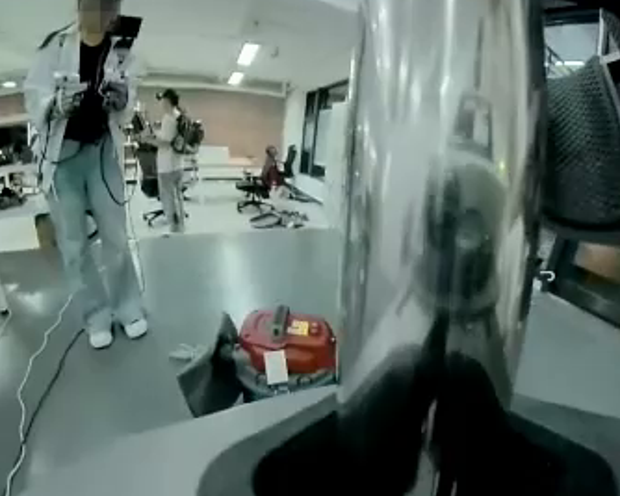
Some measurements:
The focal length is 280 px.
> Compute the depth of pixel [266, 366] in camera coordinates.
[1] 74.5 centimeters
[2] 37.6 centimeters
[1] 74.5 centimeters
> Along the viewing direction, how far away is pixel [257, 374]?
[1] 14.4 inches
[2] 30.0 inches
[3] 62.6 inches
[2] 30.0 inches
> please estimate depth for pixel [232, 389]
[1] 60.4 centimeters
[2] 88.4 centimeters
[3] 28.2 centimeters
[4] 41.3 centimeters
[2] 88.4 centimeters
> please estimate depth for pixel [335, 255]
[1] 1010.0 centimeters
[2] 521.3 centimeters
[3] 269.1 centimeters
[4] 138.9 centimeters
[3] 269.1 centimeters
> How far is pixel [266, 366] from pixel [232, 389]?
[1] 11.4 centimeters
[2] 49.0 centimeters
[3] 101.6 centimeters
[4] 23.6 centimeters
[4] 23.6 centimeters
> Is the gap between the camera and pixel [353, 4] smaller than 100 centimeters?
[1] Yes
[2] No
[2] No
